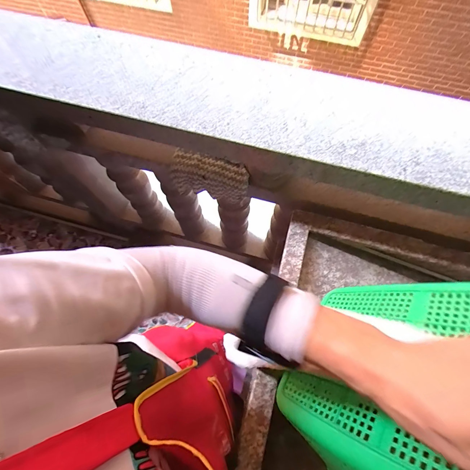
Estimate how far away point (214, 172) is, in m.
0.635
